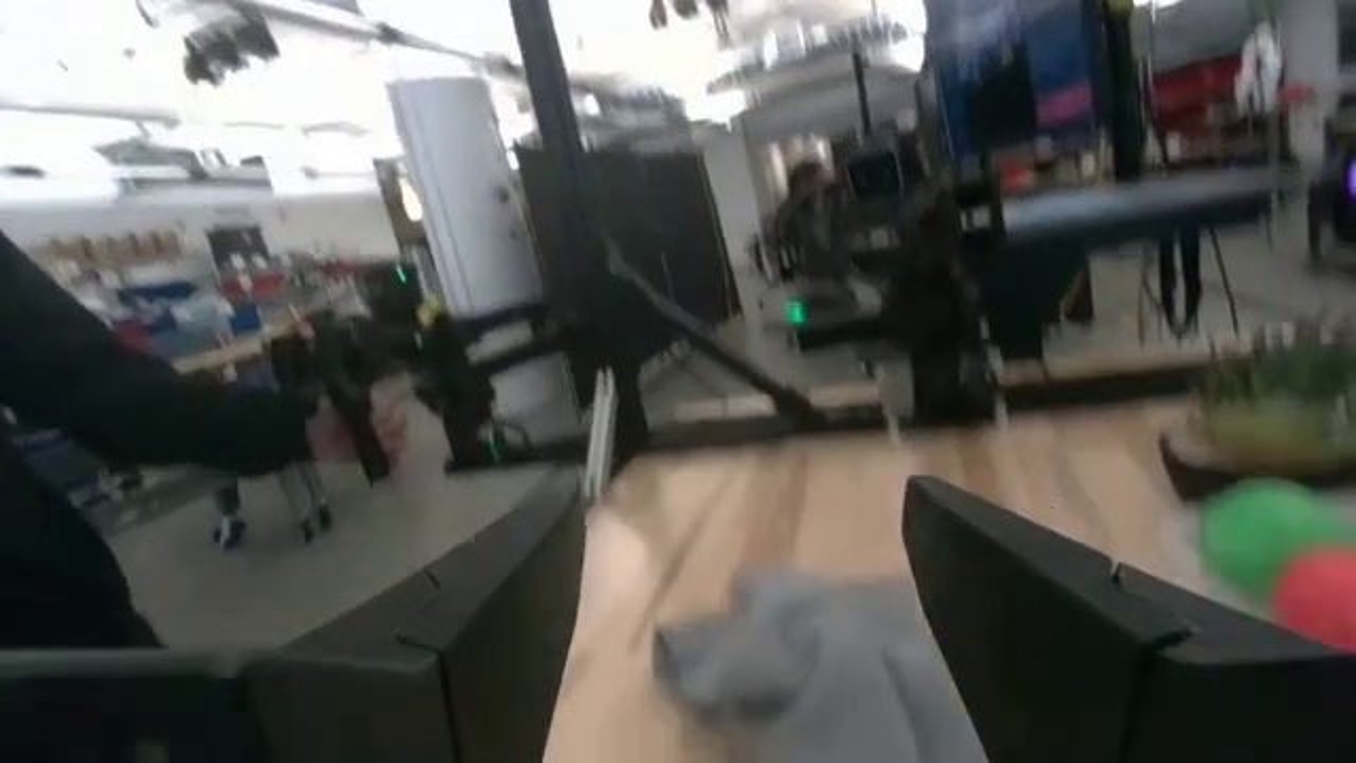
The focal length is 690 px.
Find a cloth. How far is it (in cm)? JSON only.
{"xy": [816, 668], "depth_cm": 31.4}
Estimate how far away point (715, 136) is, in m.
5.257
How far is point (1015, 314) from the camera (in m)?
1.069
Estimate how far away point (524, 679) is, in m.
0.078
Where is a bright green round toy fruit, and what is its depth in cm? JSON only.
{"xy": [1268, 518], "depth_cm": 27.8}
